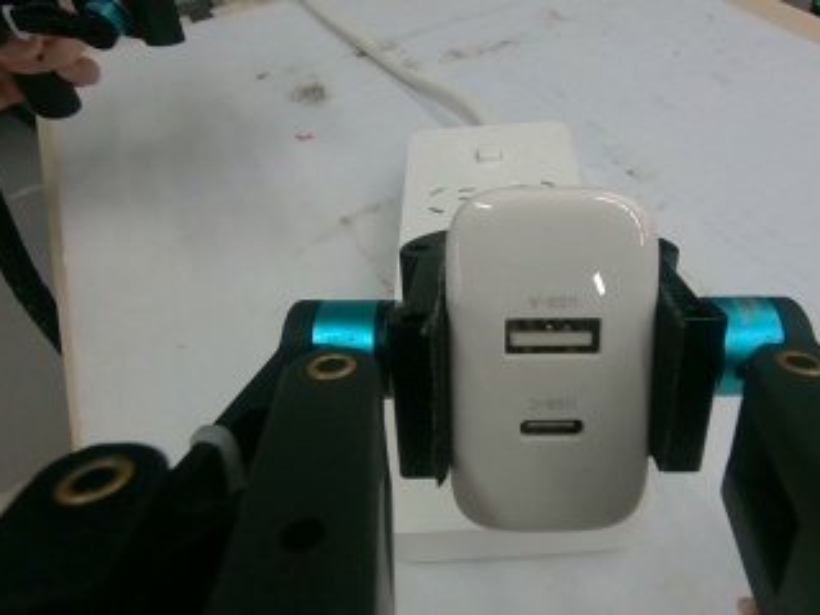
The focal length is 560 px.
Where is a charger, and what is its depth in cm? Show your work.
Location: (552, 270)
Edges: (550, 188), (550, 529)
Apparent span = 529 - 188 = 341 px
Real span ≈ 5.9 cm
Distance = focal length · real span / apparent span = 560 · 5.9 / 341 = 9.7 cm
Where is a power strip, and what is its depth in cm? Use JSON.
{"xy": [465, 160], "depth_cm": 28.4}
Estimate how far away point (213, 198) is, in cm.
32.3
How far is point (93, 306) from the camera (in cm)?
27.4
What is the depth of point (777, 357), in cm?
7.7
